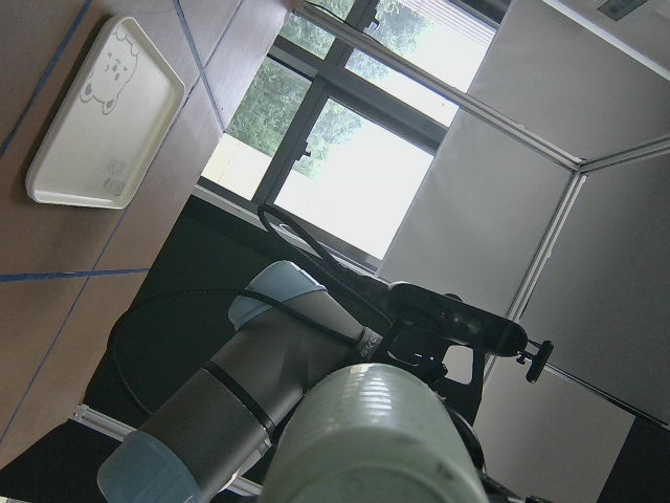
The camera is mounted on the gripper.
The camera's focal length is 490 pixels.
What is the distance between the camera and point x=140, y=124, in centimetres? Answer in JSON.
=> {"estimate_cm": 70.9}
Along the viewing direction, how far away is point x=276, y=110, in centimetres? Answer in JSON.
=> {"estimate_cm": 269.1}
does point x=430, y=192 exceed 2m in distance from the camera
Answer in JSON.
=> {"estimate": true}
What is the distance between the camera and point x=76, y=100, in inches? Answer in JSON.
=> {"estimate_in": 20.2}
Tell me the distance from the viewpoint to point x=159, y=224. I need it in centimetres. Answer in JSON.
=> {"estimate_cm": 109.6}
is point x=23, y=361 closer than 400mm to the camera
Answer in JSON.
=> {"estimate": false}
